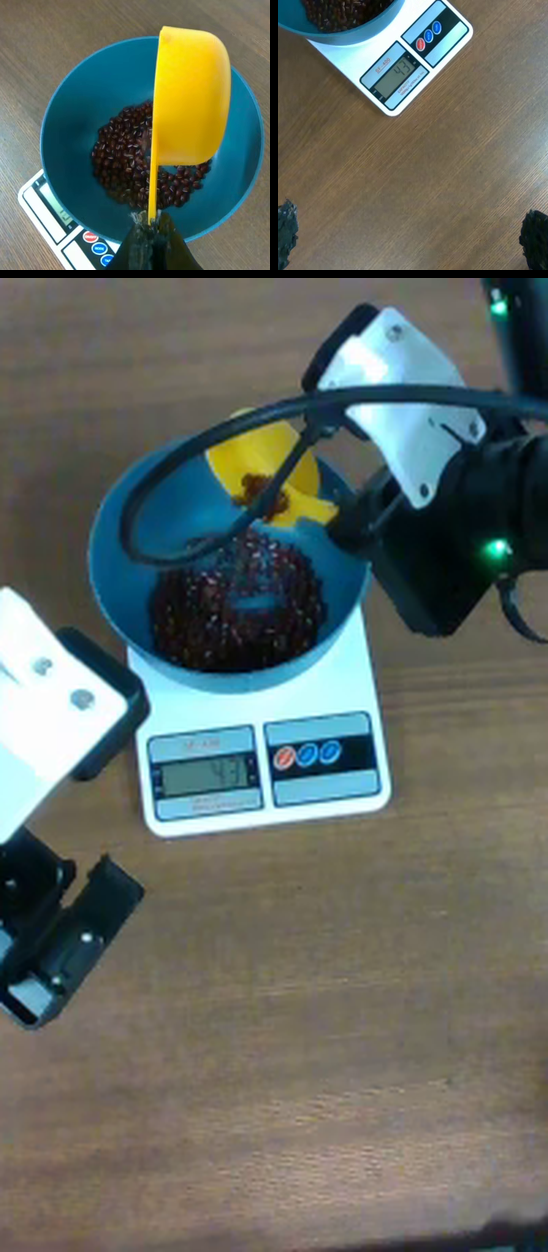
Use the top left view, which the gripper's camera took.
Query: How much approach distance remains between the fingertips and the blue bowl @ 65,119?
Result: Roughly 12.4 centimeters ahead of the tips.
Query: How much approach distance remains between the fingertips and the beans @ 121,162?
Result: Roughly 13.1 centimeters ahead of the tips.
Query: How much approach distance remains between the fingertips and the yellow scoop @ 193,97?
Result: Roughly 2.4 centimeters ahead of the tips.
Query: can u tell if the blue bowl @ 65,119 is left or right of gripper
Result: Should be left.
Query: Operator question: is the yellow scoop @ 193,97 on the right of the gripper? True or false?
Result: True
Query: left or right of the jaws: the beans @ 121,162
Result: Left, judging by the image.
